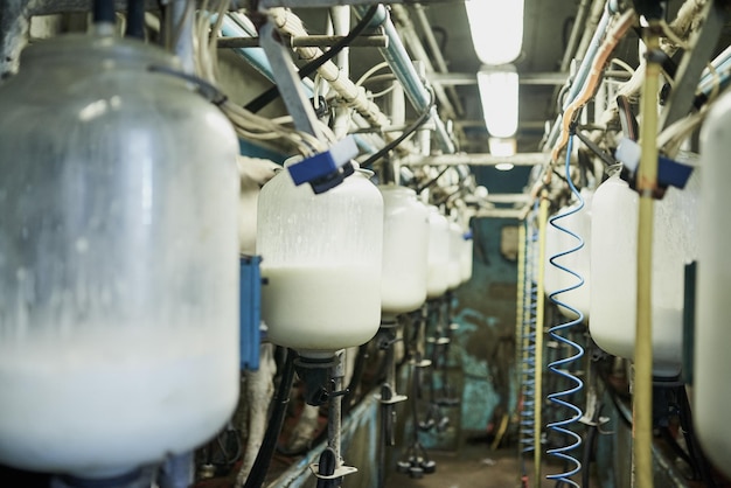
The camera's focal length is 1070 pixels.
**distance camera the hanging milk container located at [714, 290]
Roughly is fine.**
110 centimetres

